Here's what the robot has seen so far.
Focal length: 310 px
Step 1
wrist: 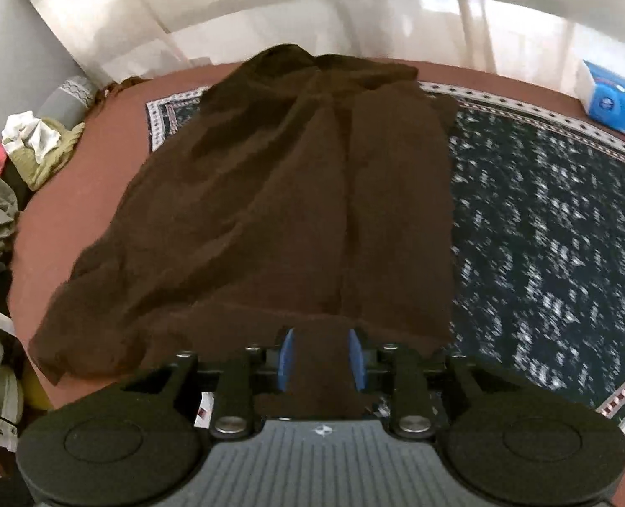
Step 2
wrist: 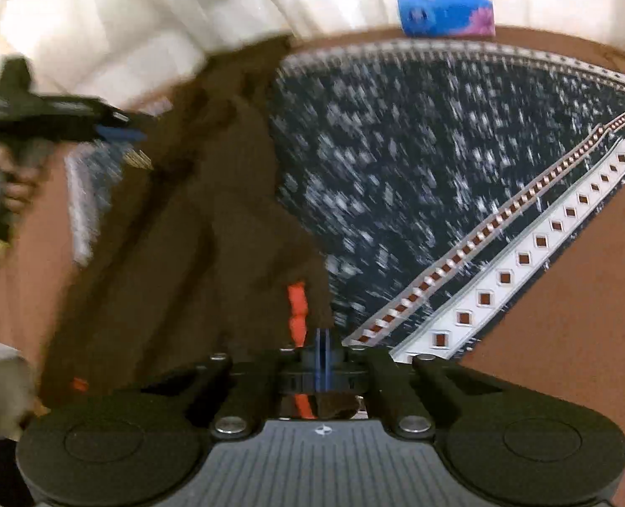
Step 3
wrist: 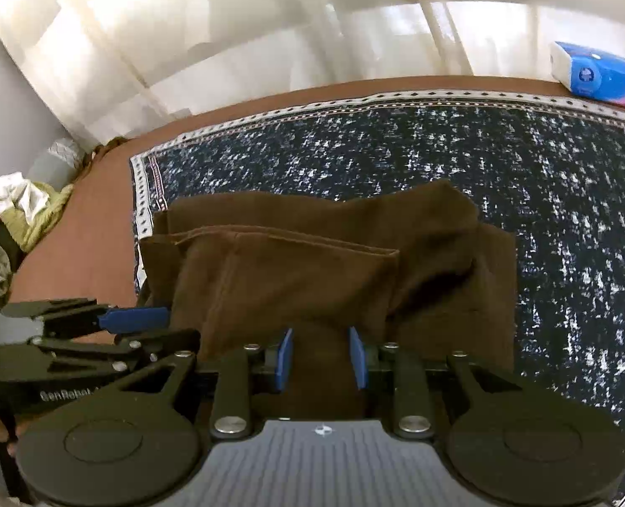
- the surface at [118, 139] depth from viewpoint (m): 0.760
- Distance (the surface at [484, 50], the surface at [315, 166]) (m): 0.319
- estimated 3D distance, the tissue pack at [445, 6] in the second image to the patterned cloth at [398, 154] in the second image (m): 0.250
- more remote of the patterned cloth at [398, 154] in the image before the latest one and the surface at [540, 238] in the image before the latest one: patterned cloth at [398, 154] in the image before the latest one
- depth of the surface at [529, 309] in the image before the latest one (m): 0.154
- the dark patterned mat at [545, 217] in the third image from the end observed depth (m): 0.217
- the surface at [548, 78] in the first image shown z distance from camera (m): 0.302
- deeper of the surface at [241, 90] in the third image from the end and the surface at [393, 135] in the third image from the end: surface at [241, 90] in the third image from the end
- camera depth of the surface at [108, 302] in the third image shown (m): 0.297
